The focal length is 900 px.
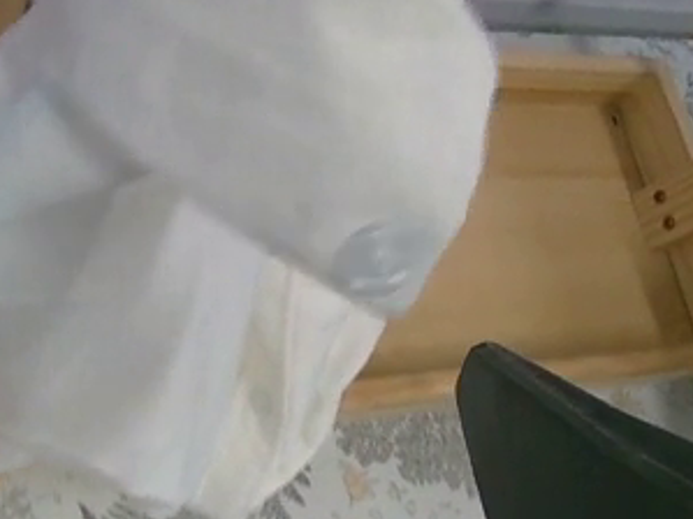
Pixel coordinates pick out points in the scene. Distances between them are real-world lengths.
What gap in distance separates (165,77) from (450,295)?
1.650ft

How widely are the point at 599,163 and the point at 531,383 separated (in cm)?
63.3

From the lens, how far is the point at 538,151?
2.308 feet

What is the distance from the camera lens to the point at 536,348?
24.87 inches

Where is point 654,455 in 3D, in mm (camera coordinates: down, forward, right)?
(20, 100, 32)

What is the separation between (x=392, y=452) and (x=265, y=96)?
46.1cm

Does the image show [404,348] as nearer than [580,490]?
No

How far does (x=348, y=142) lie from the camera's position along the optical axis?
123 millimetres

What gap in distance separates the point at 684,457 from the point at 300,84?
6.4 centimetres

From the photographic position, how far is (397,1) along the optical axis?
121 millimetres

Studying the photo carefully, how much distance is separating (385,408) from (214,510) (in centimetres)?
13.2

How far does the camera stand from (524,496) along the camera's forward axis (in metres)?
0.12

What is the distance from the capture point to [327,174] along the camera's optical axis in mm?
125

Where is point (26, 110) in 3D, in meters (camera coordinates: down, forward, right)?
(-0.022, 0.126, -0.047)

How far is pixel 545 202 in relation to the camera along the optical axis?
2.252ft

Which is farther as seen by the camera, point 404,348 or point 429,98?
point 404,348

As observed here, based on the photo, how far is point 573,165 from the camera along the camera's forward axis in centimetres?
71.5

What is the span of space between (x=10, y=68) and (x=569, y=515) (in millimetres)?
97

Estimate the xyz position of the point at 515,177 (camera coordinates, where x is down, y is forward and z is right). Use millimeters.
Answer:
(-61, 682, 121)

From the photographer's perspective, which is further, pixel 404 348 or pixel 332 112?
pixel 404 348

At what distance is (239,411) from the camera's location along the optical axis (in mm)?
389
